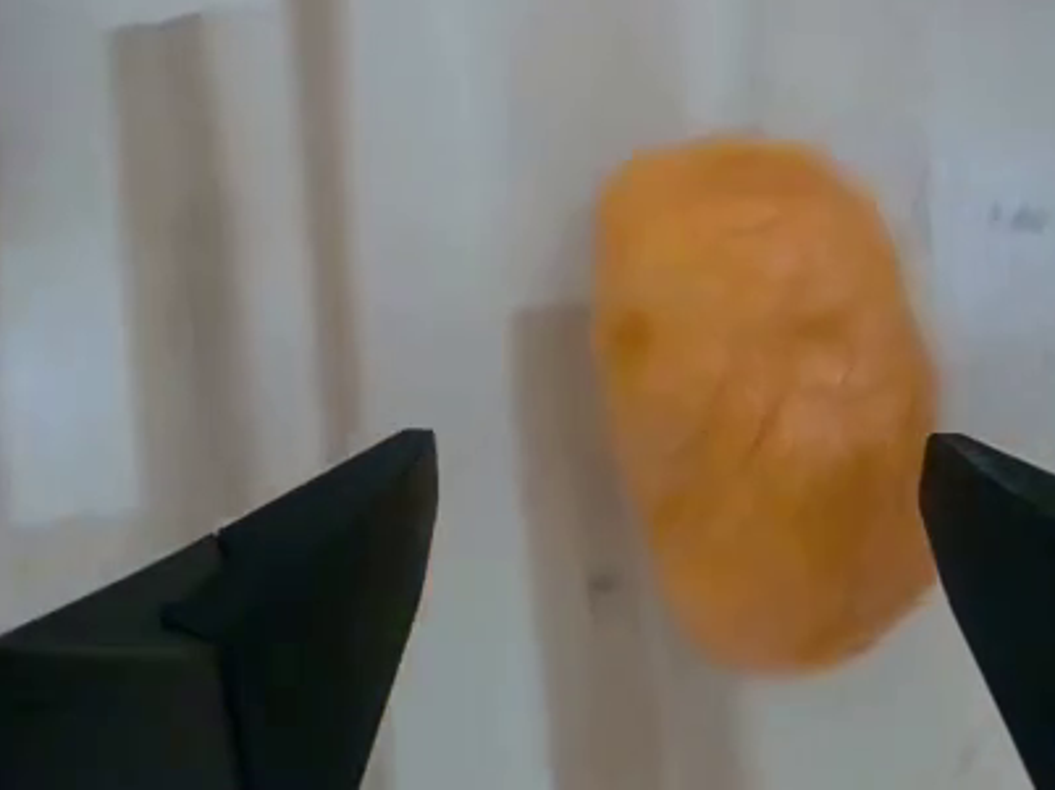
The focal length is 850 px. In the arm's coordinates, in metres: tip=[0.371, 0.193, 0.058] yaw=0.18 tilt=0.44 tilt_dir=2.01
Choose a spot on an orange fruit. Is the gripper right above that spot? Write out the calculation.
Orange fruit: at (767, 395)
Where the gripper would land: (688, 453)
Offset right in the image: about 0.013 m
Offset up in the image: about 0.009 m
Image right, in the arm's axes = (cos(yaw), sin(yaw)) = (cos(0.18), sin(0.18)) = (0.984, 0.179)
Image up, in the arm's axes = (-sin(yaw), cos(yaw)) = (-0.179, 0.984)
Move = offset right * image right + offset up * image up = 0.013 * (0.984, 0.179) + 0.009 * (-0.179, 0.984) = (0.011, 0.011) m
New position = tip + move = (0.371, 0.193) + (0.011, 0.011) = (0.382, 0.204) m
Length of the move = sqrt(0.011^2 + 0.011^2) = 0.016 m
Lined up (within 0.02 m)? 0.016 < 0.02, so yes
